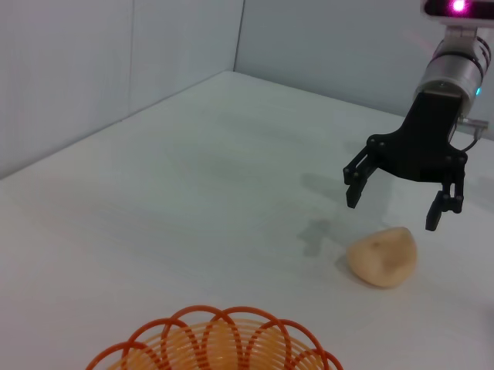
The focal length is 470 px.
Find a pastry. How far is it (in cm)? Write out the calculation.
Position in the image: (382, 257)
Endpoints: (354, 274), (415, 245)
Size in pixels = sqrt((415 - 354)^2 + (274 - 245)^2) = 68 px
Physical size: about 6.2 cm
Distance = focal length * physical size / size in pixels = 470 * 6.2 / 68 = 42.9 cm
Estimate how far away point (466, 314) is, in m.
0.433
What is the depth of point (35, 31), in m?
0.465
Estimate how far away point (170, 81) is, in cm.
76.1
